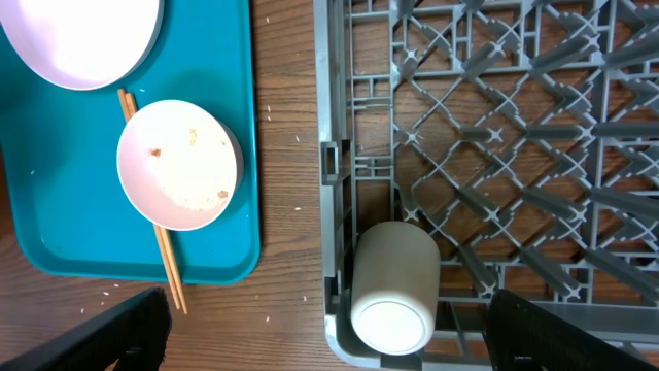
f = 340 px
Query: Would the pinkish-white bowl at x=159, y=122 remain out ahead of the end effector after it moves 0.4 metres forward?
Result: no
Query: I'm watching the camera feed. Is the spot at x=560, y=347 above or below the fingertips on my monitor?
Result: below
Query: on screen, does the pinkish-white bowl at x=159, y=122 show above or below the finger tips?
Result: above
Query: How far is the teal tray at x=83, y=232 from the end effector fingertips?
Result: 0.414 metres
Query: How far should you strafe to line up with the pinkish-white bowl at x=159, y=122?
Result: left by 0.162 metres
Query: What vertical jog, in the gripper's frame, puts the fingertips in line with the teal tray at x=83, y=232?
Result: down by 0.144 metres
